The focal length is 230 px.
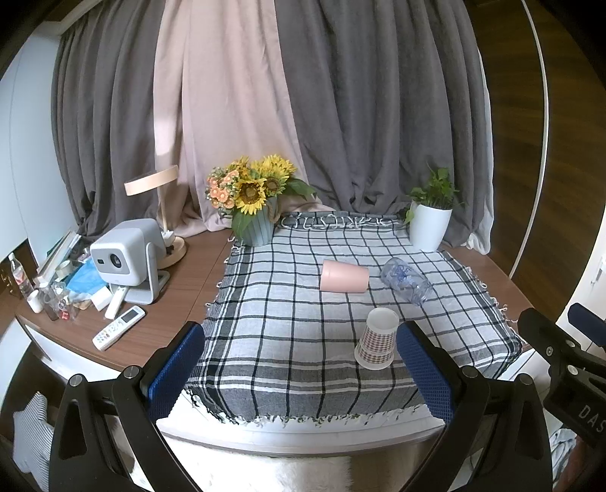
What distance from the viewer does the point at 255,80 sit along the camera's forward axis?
0.555m

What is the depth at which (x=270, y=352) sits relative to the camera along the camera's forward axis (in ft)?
1.294

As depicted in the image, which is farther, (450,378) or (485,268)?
(485,268)

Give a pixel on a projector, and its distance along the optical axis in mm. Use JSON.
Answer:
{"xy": [127, 257], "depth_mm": 404}

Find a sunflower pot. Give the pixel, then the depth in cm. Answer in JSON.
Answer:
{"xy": [254, 200], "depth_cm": 57.3}

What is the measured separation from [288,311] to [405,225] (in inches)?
22.88

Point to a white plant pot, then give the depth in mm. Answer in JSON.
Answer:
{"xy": [430, 223], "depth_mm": 626}

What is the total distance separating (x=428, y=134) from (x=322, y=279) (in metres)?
0.591

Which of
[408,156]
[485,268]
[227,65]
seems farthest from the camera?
[408,156]

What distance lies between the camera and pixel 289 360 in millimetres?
378

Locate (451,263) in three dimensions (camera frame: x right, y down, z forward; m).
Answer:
(0.468, 0.022, 0.611)

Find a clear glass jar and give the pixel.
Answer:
(406, 281)

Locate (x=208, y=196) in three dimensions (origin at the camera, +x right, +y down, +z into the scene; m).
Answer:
(-0.237, -0.157, 0.556)

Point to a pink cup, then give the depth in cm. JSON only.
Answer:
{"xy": [344, 277], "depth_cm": 49.9}

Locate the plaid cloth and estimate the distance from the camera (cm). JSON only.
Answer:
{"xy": [284, 333], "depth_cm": 43.2}

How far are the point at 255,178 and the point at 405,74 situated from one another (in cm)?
61.6

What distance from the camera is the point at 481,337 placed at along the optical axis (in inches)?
14.54

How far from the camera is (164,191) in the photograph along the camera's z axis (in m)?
0.722

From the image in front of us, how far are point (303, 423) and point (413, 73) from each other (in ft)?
3.399

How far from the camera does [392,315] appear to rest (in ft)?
1.117

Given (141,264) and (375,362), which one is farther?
(141,264)

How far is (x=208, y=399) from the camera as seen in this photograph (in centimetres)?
34.1

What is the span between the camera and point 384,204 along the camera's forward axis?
78.1cm
